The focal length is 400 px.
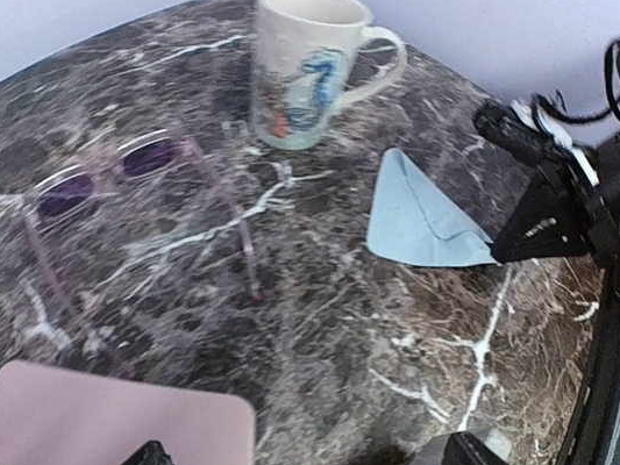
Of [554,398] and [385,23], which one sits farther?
[385,23]

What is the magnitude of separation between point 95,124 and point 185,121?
93 millimetres

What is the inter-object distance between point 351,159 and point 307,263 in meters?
0.133

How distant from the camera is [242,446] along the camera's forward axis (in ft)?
0.632

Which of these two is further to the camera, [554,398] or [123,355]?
[554,398]

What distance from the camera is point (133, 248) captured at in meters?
0.284

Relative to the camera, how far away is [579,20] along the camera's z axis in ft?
1.513

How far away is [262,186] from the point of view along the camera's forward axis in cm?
34.5

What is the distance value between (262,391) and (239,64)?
37.9 centimetres

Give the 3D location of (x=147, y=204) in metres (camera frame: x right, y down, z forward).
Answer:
(-0.134, -0.024, 0.309)

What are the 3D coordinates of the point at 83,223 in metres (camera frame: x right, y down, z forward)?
(-0.182, -0.009, 0.286)

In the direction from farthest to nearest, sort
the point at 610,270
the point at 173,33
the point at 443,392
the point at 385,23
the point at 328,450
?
the point at 385,23, the point at 173,33, the point at 610,270, the point at 443,392, the point at 328,450

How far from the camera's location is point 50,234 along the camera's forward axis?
0.896 ft

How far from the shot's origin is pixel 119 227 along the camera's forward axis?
29.1 centimetres

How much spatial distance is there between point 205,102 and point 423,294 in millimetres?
290

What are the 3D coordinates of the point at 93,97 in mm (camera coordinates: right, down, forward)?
(-235, -151, 377)

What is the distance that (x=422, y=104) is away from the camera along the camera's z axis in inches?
19.11

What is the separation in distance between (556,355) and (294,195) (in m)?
0.280

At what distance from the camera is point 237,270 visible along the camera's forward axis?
11.52 inches

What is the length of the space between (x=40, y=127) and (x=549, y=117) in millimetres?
454

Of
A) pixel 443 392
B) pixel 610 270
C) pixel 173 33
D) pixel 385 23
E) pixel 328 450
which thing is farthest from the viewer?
pixel 385 23

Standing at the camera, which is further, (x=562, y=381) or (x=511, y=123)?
(x=562, y=381)

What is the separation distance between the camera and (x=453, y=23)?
603mm
